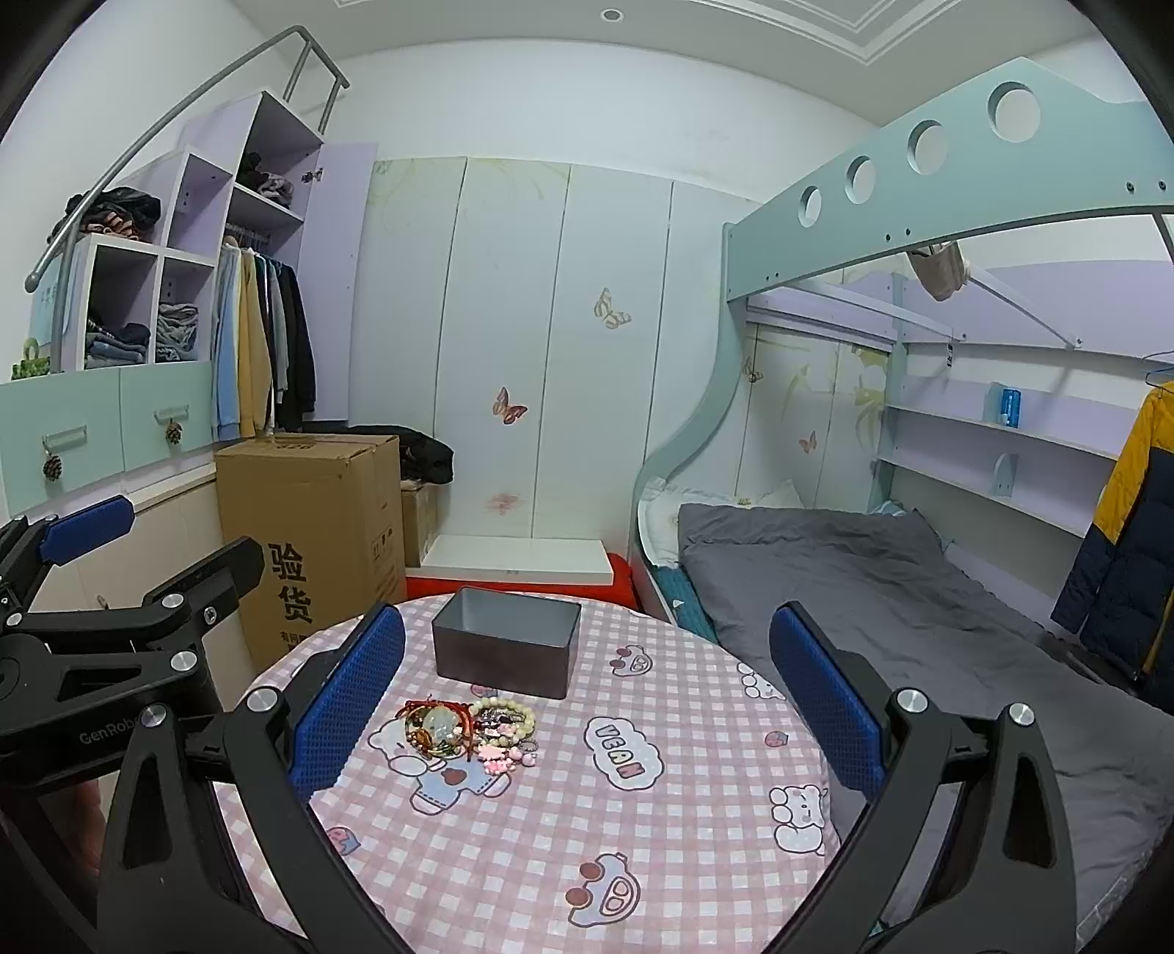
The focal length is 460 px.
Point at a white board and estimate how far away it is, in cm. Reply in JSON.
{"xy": [605, 323], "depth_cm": 155.8}
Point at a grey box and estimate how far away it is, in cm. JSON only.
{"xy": [499, 641], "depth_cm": 41.0}
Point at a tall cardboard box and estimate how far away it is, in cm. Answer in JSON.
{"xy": [315, 498], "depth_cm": 89.3}
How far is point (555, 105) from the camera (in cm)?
133.9
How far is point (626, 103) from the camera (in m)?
1.361
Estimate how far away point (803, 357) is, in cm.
163.8
